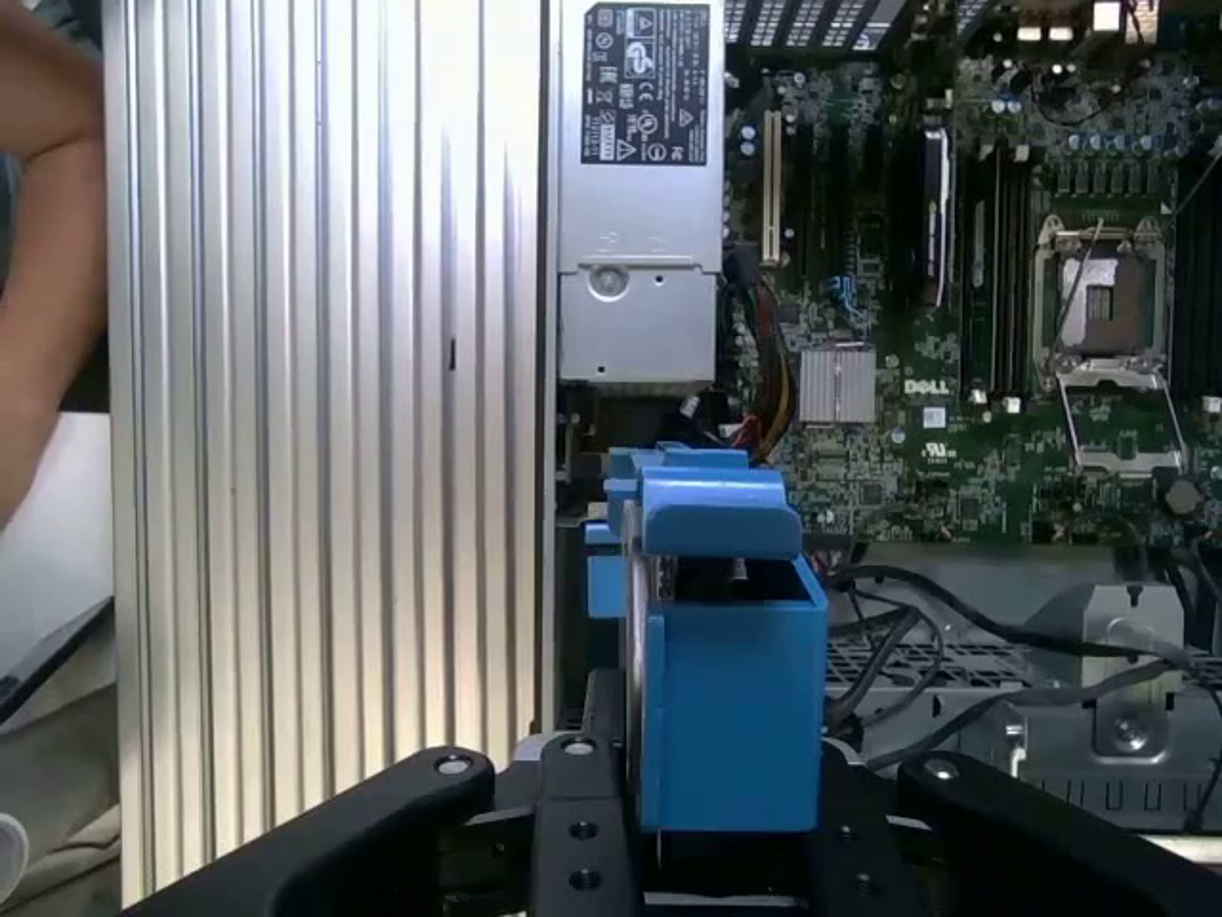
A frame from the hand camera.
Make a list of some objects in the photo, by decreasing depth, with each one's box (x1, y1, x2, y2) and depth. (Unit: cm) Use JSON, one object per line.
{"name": "black cable", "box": [1163, 558, 1199, 625], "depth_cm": 45.2}
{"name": "green motherboard", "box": [726, 55, 1222, 544], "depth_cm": 44.6}
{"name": "black cable", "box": [829, 564, 1186, 667], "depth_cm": 41.6}
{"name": "black cable", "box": [867, 661, 1172, 770], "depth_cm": 33.7}
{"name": "silver power supply", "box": [558, 0, 724, 386], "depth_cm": 29.9}

